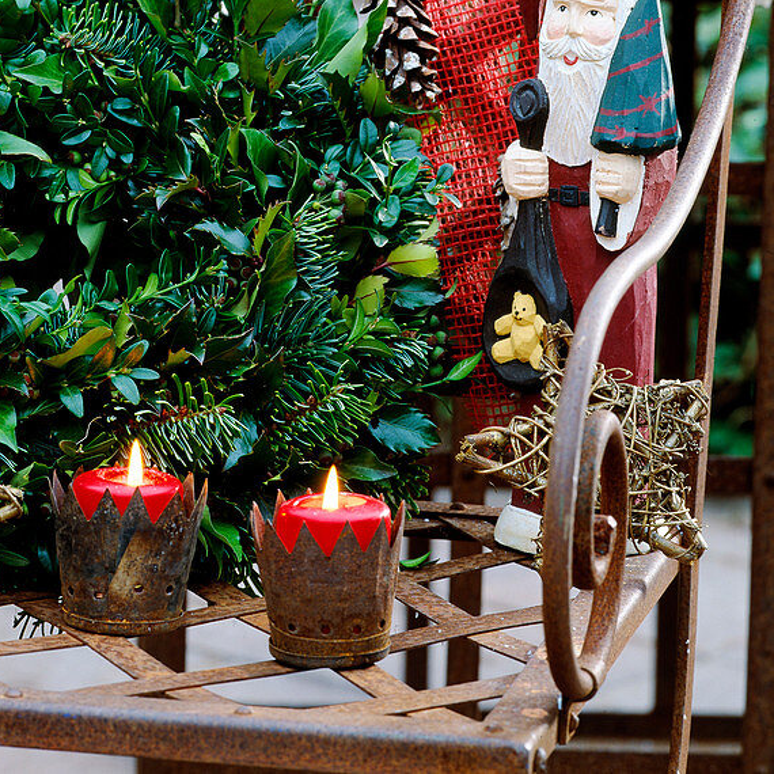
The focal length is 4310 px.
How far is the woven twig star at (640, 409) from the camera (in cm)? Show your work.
Endpoints: (465, 437), (703, 551)
Actual size ≈ 14.8 cm
Apparent size = sqrt((703 - 465)^2 + (551 - 437)^2) = 264 px
Distance = focal length * actual size / apparent size = 4310 * 14.8 / 264 = 241.6 cm
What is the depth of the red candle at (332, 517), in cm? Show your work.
Endpoints: (273, 518), (391, 518)
Actual size ≈ 6.3 cm
Apparent size = 391 - 273 = 118 px
Distance = focal length * actual size / apparent size = 4310 * 6.3 / 118 = 230.1 cm
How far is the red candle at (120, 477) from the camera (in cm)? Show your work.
Endpoints: (86, 518), (161, 470)
Actual size ≈ 4.8 cm
Apparent size = sqrt((161 - 86)^2 + (518 - 470)^2) = 89 px
Distance = focal length * actual size / apparent size = 4310 * 4.8 / 89 = 232.4 cm
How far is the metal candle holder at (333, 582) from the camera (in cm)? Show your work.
Endpoints: (344, 493), (344, 668)
Actual size ≈ 9.3 cm
Apparent size = 668 - 493 = 175 px
Distance = focal length * actual size / apparent size = 4310 * 9.3 / 175 = 229.0 cm
